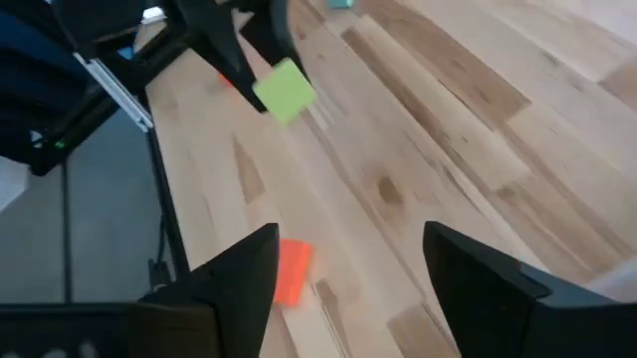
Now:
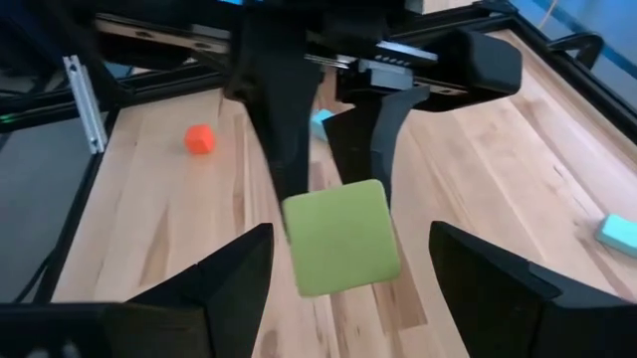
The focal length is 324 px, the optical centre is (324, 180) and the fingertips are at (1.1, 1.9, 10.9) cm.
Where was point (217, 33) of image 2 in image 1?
out of view
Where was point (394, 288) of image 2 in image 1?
[482, 90]
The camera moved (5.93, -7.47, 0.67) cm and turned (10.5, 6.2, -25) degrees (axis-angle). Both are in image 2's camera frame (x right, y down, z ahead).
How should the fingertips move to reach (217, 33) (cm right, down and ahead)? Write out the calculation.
In image 1: out of view, so can't triangulate
Depth ~ 13.4 cm
Right of the camera = (x - centre x) * depth / focal length = (217 - 324) * 13.4 / 324 = -4.4 cm
Down from the camera = (y - centre y) * depth / focal length = (33 - 180) * 13.4 / 324 = -6.1 cm
From the fingertips = (right, down, depth) - fingertips = (-4.4, -6.1, 13.4) - (1.1, 1.9, 10.9) = (-5.5, -8.0, 2.5) cm
Between the fingers? no
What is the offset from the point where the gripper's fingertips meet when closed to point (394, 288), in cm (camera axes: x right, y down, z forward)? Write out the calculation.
In image 1: (482, 90)
Lens distortion: small
With the camera's turn undone = (482, 90) rotated by (-10.5, -6.2, 25) degrees = (449, 215)
Shift in y = 215 - 288 = -73 px
Pixels from centre = 215 - 180 = 35 px
Depth = (focal length * move down - pixels from centre * move ahead) / shift = (324 * (-7.47) - 35 * 0.67) / (-73) = (-2420.28 - 23.45) / (-73) = -2443.73 / (-73) = 33.5 cm
Right of the camera ~ 7.2 cm
Down from the camera ~ 11.3 cm
From the fingertips = (right, down, depth) - fingertips = (7.2, 11.3, 33.5) - (1.1, 1.9, 10.9) = (6.1, 9.4, 22.6) cm
Between the fingers? no
